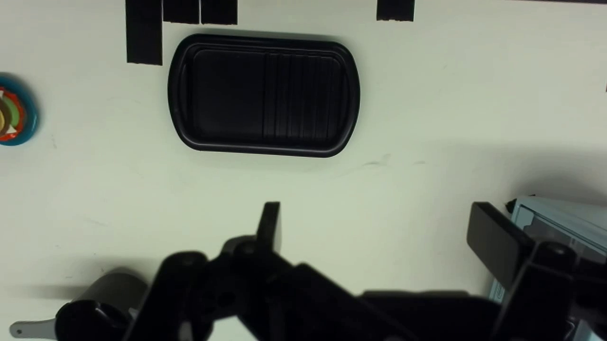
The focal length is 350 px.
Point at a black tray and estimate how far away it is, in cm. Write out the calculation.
Location: (263, 94)
Opposite edges: (167, 90), (359, 101)
Size in pixels = sqrt((359 - 167)^2 + (101 - 90)^2) = 192 px
True size: about 25.7 cm
Depth = focal length * true size / size in pixels = 350 * 25.7 / 192 = 46.8 cm
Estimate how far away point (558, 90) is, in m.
0.487
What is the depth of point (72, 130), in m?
0.510
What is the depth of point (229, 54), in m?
0.477
